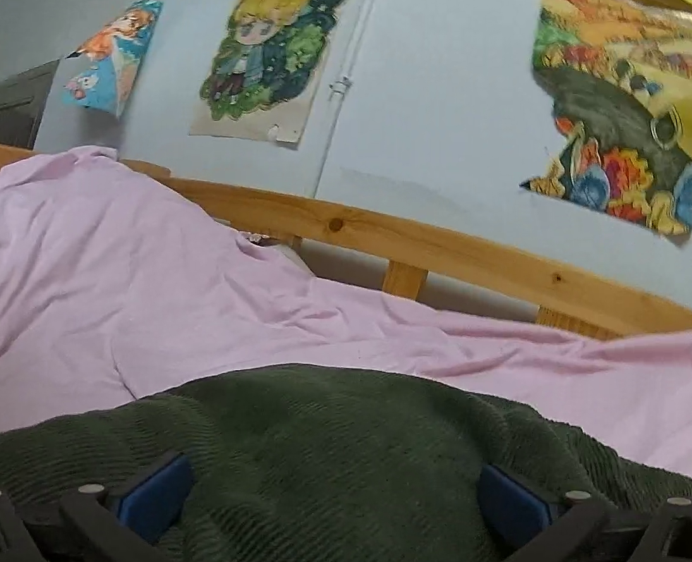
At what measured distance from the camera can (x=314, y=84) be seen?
0.718 meters

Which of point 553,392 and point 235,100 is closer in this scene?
point 553,392

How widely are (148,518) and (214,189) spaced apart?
0.655 meters

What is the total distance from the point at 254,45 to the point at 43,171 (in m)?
0.428

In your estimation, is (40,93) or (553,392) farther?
(40,93)

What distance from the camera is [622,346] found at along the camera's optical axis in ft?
1.417

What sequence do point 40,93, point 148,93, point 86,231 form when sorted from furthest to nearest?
point 40,93 > point 148,93 > point 86,231

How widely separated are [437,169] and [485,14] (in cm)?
27.2

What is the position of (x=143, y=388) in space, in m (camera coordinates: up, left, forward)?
(-0.077, 0.152, 0.322)

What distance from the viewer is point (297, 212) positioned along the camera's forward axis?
635 mm

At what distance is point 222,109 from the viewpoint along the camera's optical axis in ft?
2.587

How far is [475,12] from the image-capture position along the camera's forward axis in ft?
2.036

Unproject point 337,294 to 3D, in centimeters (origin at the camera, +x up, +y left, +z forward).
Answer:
(-1.6, 1.1, 56.0)

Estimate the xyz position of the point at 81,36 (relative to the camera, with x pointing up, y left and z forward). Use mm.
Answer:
(712, 712, 1028)

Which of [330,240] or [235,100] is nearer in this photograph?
[330,240]

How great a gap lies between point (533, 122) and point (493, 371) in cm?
36.5

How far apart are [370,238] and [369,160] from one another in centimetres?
14.7

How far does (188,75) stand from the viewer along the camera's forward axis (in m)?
0.834

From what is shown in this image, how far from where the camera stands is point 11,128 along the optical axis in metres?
1.147

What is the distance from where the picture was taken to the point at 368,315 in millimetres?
511

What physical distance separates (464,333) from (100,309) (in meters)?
0.384

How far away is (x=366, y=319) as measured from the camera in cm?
50.3

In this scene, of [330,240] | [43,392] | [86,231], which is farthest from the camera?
[330,240]
